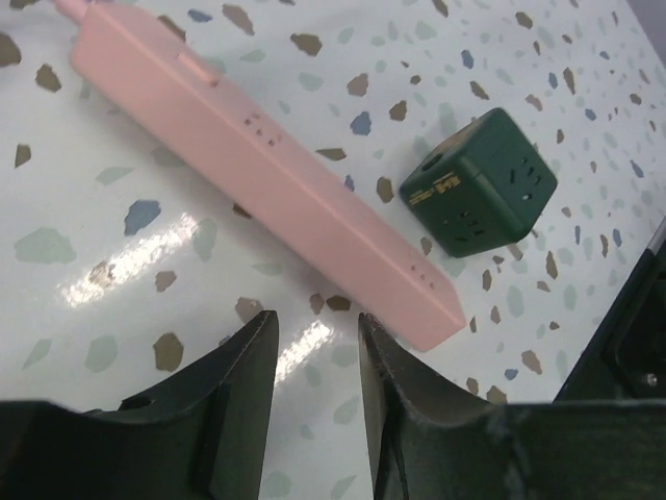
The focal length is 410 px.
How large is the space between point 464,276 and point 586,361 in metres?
0.122

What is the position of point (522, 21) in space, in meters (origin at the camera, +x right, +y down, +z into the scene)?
(0.159, -0.201, 0.347)

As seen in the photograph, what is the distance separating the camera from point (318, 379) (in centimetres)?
19.9

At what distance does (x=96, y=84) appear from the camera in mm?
156

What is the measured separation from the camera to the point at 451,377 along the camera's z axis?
23.5cm

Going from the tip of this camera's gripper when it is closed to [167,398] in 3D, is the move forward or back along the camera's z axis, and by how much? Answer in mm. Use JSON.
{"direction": "back", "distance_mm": 75}

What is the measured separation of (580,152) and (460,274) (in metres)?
0.187

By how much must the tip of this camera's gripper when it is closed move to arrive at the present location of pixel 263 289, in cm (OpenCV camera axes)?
(-2.8, -0.7, 4.8)

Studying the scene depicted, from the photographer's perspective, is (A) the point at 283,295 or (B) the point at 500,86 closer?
(A) the point at 283,295

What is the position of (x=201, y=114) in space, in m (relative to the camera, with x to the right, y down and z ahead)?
(-0.054, -0.054, 0.156)

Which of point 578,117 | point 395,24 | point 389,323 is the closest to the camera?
point 389,323

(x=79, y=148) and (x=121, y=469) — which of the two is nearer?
(x=121, y=469)

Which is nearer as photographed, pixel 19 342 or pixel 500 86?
pixel 19 342

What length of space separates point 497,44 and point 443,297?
0.241 m

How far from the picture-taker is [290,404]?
0.626 feet

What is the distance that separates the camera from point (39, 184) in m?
0.163

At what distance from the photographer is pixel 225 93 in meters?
0.176

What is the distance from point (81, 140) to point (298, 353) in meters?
0.136

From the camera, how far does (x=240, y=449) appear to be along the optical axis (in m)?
0.090

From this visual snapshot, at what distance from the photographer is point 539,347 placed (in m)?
0.273

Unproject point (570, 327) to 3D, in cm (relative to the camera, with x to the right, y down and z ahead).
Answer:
(16.8, 5.4, 29.2)

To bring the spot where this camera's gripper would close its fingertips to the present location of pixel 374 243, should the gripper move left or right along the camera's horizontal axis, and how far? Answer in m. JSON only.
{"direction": "right", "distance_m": 0.023}

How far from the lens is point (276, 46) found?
228 mm

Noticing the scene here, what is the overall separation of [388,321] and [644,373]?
0.798 feet

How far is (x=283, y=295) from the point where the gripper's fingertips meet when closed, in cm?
5.5

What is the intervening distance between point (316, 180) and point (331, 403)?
0.108 meters

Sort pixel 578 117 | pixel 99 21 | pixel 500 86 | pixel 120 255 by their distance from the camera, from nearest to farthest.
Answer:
pixel 99 21 → pixel 120 255 → pixel 500 86 → pixel 578 117
